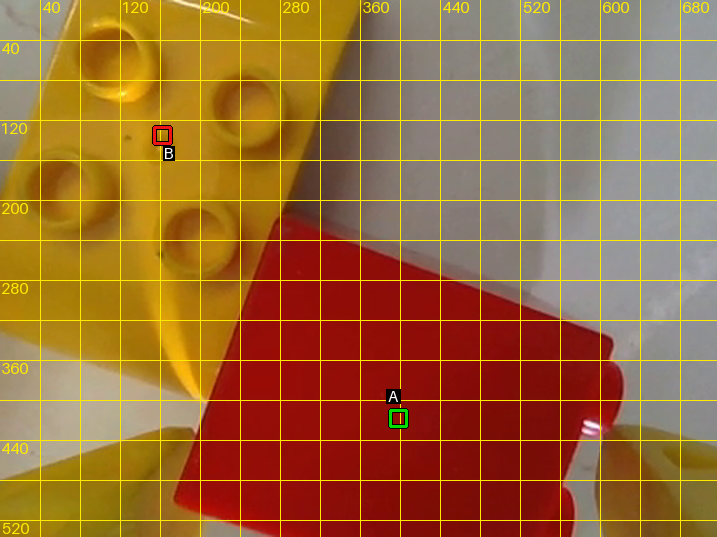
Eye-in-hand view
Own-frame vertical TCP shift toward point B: up
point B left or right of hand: left
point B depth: 0.08 m
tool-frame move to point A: left 0.00 m, up 0.02 m, back 0.02 m
